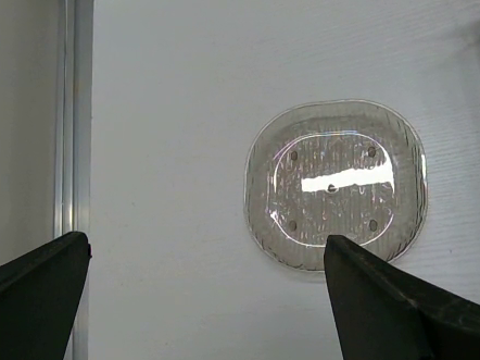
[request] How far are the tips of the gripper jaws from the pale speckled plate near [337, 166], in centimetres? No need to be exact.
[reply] 24
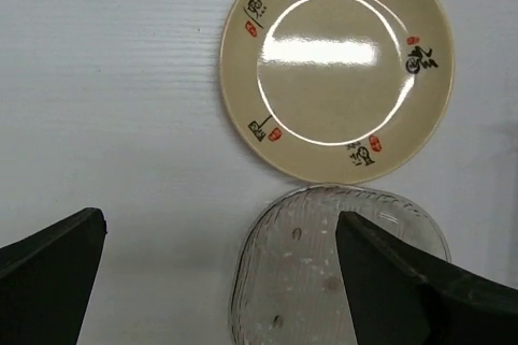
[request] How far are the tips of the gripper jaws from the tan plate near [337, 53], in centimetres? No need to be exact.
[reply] 18
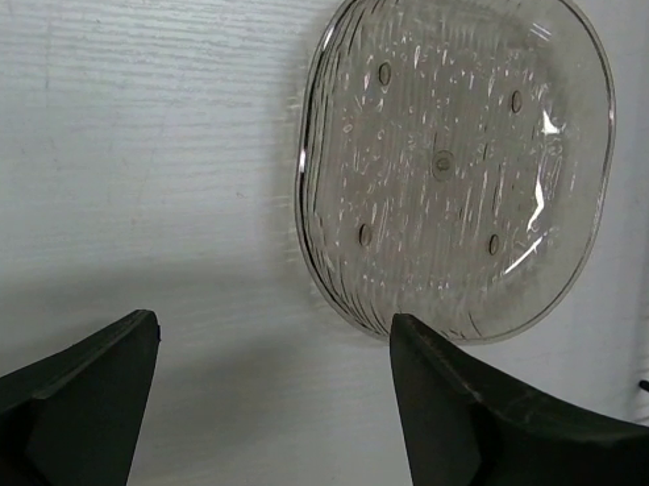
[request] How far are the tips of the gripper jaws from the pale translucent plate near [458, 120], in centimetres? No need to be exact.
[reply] 13
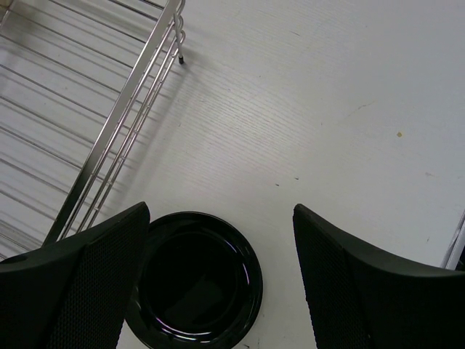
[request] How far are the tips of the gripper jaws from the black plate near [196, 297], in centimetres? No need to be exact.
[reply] 18
